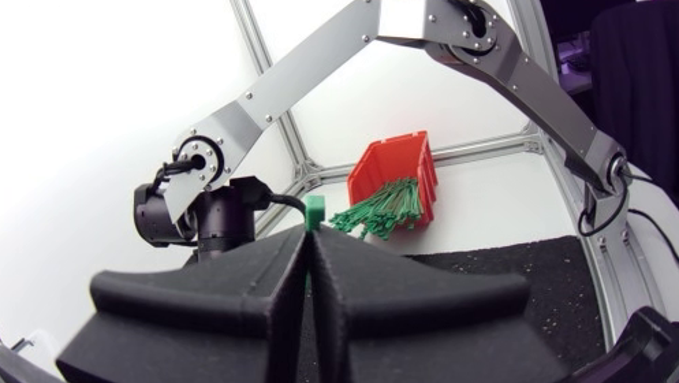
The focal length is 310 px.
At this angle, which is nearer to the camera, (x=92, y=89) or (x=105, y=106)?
(x=92, y=89)

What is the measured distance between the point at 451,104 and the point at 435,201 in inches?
10.53

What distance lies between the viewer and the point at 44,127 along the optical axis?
339mm

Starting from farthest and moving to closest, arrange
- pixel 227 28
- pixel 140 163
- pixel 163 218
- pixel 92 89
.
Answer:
pixel 227 28 → pixel 140 163 → pixel 92 89 → pixel 163 218

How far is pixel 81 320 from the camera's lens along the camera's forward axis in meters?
0.371

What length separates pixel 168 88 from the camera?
1.912 ft

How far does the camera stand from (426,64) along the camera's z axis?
70.1 cm

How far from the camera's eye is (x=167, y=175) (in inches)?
10.09

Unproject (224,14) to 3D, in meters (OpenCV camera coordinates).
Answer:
(-0.323, -0.500, 0.733)

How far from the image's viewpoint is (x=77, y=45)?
37.9 centimetres

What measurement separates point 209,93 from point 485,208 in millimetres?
675

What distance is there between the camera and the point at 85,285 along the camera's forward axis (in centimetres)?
39.4

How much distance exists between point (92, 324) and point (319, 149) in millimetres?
925

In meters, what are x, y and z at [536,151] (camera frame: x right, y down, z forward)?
(0.475, -0.078, 0.631)

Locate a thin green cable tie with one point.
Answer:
[317, 211]

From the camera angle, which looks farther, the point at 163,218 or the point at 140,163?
the point at 140,163

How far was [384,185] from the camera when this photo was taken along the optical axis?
2.429ft

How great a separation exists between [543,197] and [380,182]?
0.378 meters
